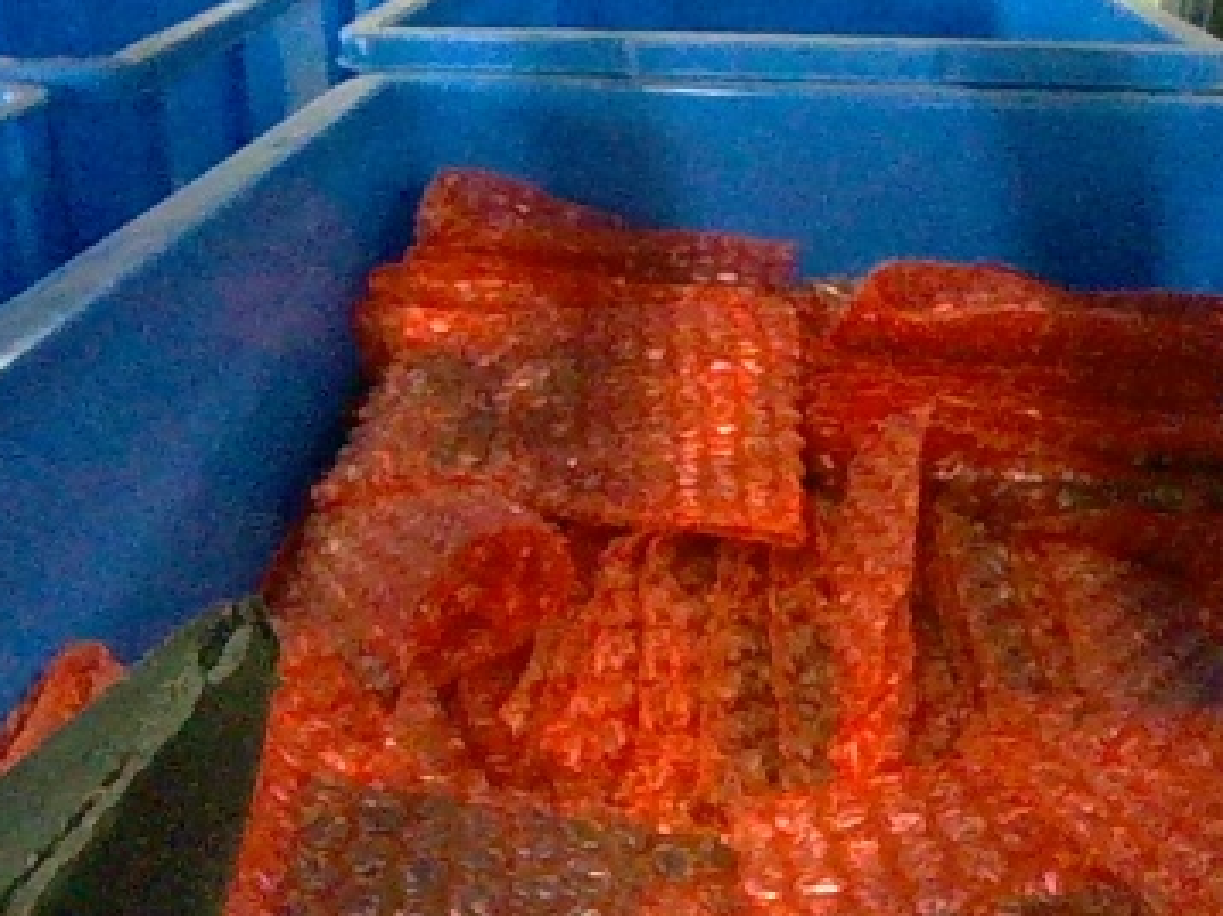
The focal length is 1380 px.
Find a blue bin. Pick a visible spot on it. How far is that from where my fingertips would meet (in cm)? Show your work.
Where the fingertips would meet: pixel (811, 639), depth: about 10.1 cm
Blue bin: pixel (579, 1), depth: about 97.1 cm
Ahead = object depth - fingertip depth = 97.1 - 10.1 = 87.0 cm
Right of the fingertips: about -8.7 cm
Down from the fingertips: about -25.4 cm
Distance = sqrt(ahead^2 + right^2 + down^2) = sqrt(87.0^2 + (-8.7)^2 + (-25.4)^2) = 91.0 cm
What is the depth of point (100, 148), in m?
0.549
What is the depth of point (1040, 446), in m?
0.422
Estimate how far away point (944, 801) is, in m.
0.266
